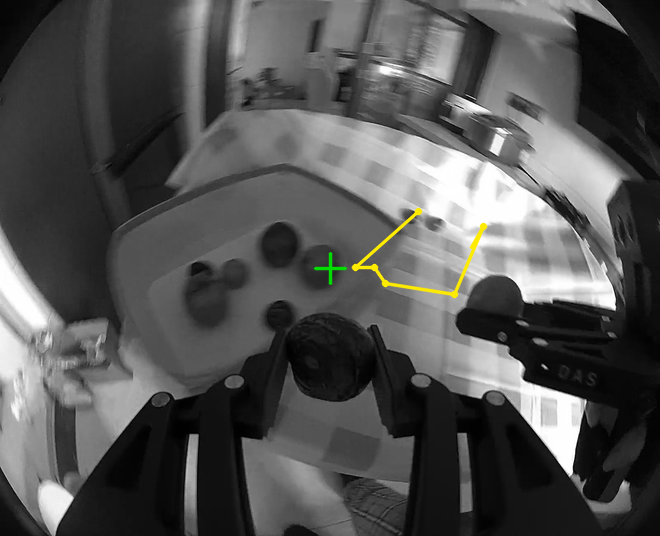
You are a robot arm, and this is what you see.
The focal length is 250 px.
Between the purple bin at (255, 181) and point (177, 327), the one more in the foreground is point (177, 327).
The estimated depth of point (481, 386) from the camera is 29.8 cm.
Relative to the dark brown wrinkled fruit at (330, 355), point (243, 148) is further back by 29.8 cm.
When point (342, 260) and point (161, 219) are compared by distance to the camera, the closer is point (161, 219).
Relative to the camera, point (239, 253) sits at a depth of 40.3 cm.
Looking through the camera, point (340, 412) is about 26.1 cm away.
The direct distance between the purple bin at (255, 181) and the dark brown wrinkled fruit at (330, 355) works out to 37.8 cm.
